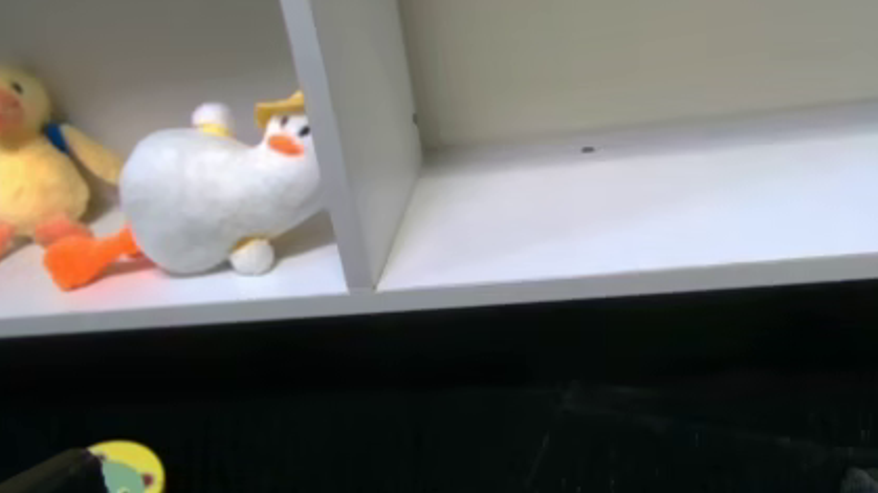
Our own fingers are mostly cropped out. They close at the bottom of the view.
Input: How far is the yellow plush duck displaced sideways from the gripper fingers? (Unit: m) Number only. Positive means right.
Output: -0.272
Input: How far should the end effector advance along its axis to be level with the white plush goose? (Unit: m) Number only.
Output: 0.243
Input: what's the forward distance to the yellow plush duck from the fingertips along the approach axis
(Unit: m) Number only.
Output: 0.325
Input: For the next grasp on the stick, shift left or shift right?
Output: left
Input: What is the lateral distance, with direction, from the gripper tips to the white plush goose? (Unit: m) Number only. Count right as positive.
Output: -0.119
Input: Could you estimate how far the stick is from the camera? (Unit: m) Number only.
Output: 0.093
